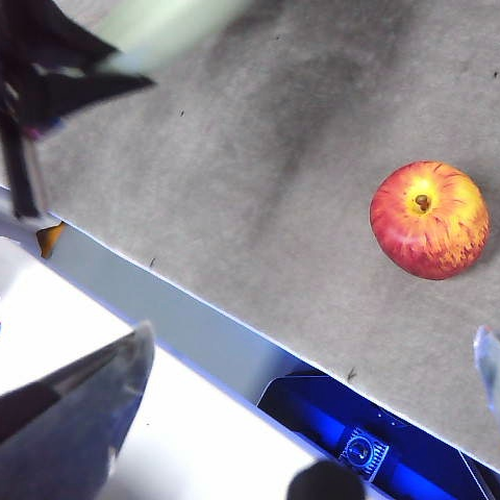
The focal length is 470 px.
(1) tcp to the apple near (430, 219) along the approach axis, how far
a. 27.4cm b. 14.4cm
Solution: b
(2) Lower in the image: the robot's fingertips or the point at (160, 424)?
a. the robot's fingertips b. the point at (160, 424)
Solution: b
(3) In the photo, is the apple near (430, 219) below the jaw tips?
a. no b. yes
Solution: a
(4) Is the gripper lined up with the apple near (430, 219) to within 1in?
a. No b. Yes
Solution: a
